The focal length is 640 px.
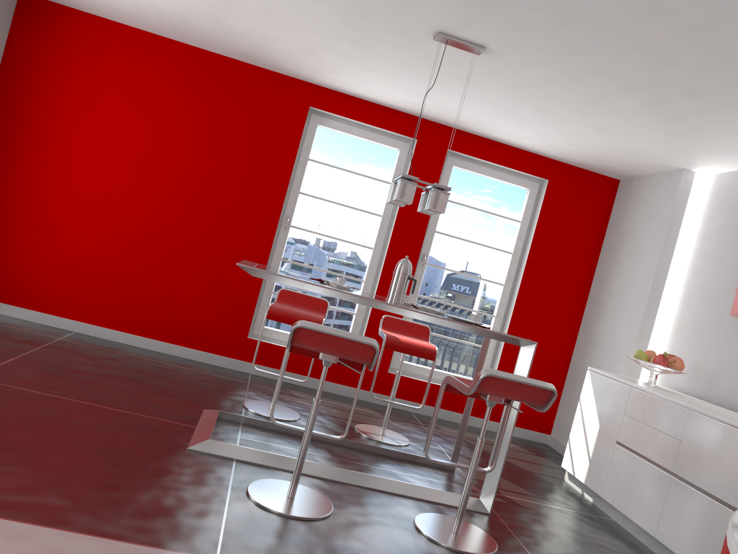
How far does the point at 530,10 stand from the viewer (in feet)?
10.5

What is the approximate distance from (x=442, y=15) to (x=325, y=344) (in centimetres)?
196

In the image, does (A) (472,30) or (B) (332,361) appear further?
(A) (472,30)

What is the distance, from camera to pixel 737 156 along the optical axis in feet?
14.8

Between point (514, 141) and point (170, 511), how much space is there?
434 cm

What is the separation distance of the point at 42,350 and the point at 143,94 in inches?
89.7

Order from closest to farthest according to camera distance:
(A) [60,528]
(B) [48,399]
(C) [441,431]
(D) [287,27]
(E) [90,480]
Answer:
(A) [60,528] < (E) [90,480] < (B) [48,399] < (D) [287,27] < (C) [441,431]

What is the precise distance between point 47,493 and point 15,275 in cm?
346

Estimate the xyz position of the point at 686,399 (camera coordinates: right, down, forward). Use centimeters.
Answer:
(199, 77, 401)

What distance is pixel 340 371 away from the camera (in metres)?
5.75

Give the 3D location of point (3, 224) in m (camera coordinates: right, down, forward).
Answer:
(-3.02, -0.43, 5.28)

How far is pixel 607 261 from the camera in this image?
590 centimetres

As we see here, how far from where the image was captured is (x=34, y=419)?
10.3 feet

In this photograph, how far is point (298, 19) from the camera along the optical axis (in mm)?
4156

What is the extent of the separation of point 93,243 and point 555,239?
4120 mm

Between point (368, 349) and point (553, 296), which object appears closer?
point (368, 349)

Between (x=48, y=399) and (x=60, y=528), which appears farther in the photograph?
(x=48, y=399)

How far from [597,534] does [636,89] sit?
2639mm

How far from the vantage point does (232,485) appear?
118 inches

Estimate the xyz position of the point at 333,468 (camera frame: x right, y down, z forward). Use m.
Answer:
(-0.20, 1.05, 3.50)

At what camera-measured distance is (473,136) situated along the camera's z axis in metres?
5.84

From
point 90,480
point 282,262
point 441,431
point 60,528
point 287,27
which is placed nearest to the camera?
point 60,528

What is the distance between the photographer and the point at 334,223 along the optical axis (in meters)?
5.81
